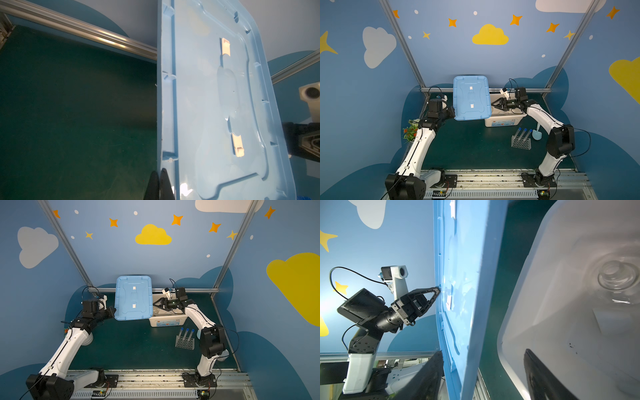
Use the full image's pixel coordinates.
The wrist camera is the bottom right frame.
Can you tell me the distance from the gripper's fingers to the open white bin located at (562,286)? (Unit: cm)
Approximately 19.1 centimetres

